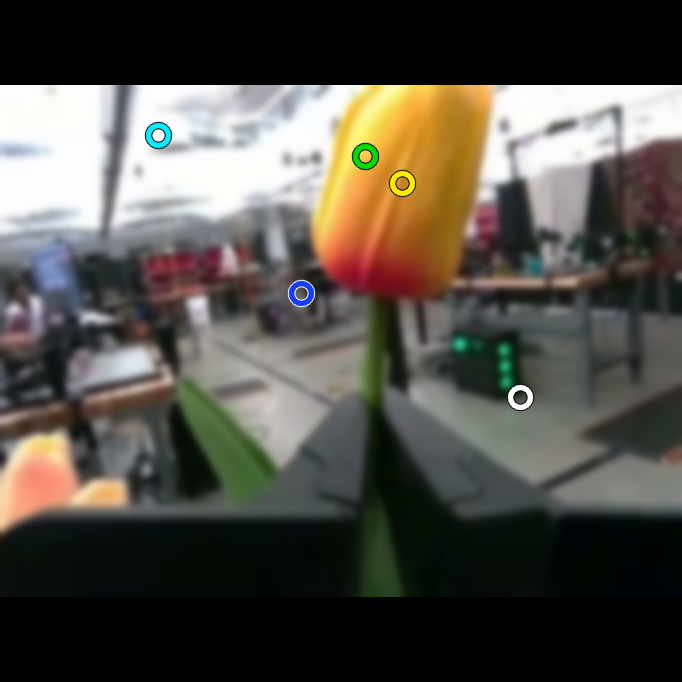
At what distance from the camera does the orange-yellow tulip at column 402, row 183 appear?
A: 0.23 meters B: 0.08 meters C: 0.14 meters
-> B
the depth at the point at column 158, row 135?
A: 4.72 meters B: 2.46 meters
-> A
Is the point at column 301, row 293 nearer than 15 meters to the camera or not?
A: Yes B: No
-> A
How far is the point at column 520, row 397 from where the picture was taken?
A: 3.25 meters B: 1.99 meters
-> A
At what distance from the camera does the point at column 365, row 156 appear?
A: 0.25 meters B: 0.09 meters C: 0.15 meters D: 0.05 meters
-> B
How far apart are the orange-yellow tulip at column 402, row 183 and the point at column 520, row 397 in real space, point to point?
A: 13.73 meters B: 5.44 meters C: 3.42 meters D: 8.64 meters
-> C
